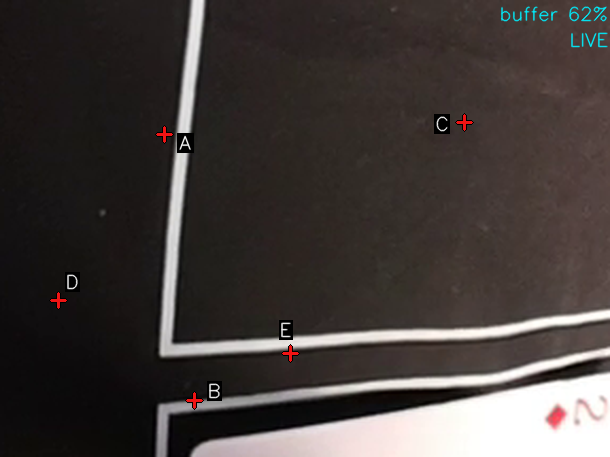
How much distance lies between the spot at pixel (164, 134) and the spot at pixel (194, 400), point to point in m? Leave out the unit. 0.033
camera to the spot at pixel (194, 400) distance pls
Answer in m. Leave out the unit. 0.089
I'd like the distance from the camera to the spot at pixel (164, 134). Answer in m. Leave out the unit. 0.080
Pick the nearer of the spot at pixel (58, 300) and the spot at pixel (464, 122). spot at pixel (58, 300)
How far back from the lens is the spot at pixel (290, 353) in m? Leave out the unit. 0.094
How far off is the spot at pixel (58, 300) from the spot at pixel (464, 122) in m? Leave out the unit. 0.059
